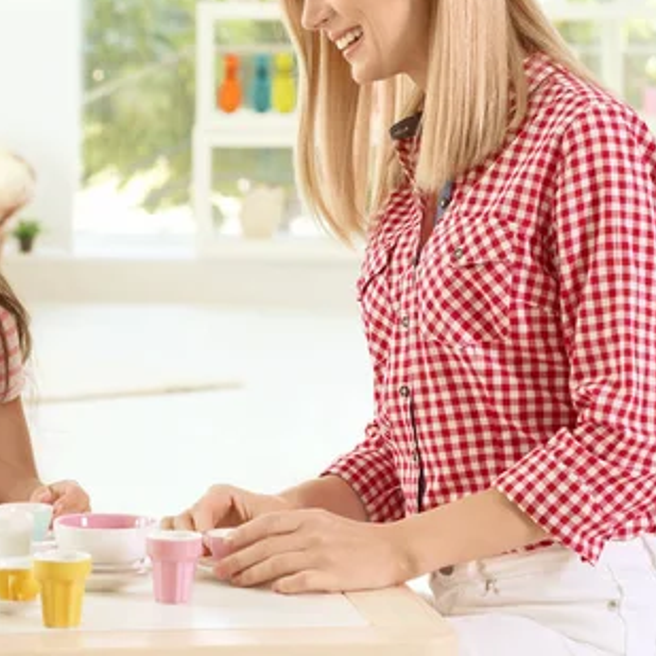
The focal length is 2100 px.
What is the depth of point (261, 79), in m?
8.430
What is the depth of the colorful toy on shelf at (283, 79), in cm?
843.8
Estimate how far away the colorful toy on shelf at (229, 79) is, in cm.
844.5
